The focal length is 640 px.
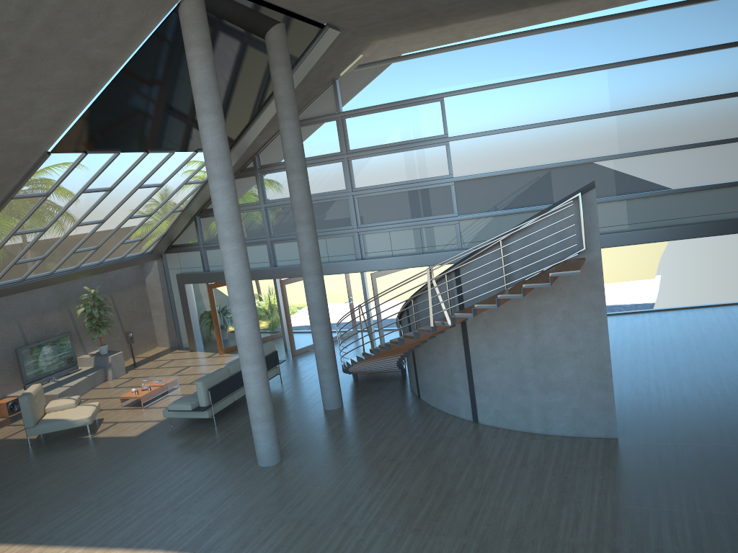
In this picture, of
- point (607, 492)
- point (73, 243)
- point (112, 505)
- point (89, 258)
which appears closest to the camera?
point (607, 492)

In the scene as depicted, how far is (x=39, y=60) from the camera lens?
820 cm

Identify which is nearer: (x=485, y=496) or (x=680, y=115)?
(x=485, y=496)

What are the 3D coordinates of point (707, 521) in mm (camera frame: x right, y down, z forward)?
(3590, 2604, 6781)

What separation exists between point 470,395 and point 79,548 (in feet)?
19.5

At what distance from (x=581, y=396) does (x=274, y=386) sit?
6.99 metres

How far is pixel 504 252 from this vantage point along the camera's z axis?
30.5ft

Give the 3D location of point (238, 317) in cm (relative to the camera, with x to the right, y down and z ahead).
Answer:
(-194, 60, 946)

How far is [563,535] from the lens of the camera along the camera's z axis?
691 centimetres

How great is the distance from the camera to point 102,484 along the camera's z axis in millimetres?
9963

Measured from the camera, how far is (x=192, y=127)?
12.5 metres

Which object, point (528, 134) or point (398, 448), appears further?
point (528, 134)

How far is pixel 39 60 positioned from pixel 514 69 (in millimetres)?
9316

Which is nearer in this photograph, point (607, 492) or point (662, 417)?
point (607, 492)

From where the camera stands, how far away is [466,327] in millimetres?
10040

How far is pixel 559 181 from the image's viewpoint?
45.4 ft

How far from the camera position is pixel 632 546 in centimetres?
654

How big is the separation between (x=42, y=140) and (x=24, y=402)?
5173 mm

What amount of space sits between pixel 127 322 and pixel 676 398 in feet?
48.1

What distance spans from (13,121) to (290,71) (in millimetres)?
4425

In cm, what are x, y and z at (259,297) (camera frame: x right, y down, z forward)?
(-311, 59, 1821)

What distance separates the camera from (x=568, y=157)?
45.0ft

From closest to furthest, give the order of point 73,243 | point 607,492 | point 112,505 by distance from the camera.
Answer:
point 607,492 < point 112,505 < point 73,243
